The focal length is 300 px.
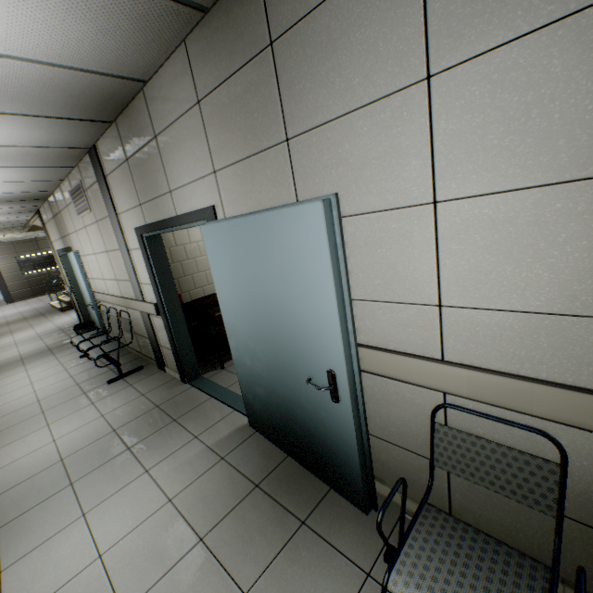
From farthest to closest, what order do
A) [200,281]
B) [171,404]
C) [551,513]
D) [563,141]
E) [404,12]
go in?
[200,281] → [171,404] → [551,513] → [404,12] → [563,141]

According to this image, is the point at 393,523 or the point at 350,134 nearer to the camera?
the point at 350,134

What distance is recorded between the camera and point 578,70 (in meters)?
0.93

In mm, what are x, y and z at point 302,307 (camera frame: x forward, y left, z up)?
(1806, -37, -65)

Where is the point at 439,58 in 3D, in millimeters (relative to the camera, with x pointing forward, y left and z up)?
(1151, -556, 923)

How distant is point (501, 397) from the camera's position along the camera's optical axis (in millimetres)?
1328

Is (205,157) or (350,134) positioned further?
(205,157)

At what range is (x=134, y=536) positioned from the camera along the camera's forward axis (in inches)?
83.8

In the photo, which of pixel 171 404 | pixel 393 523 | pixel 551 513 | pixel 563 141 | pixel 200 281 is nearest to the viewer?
pixel 563 141

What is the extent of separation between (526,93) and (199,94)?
2034 mm

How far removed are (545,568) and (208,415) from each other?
2.98 meters

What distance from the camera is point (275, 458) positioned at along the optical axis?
2.61m

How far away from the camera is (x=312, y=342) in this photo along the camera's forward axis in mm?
1836

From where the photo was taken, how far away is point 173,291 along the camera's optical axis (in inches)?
154

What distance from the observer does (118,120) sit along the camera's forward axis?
125 inches

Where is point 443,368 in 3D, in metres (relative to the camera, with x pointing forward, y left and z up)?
(1.47, -0.73, -0.36)

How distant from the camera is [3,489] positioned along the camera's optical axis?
2.81 m

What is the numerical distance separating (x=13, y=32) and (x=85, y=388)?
4.42 m

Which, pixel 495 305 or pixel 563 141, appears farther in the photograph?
pixel 495 305

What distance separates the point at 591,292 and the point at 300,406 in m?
1.72

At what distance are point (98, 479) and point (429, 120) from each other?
3.69 metres

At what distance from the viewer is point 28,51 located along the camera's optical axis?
1.90 m

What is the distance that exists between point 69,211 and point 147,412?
454 cm
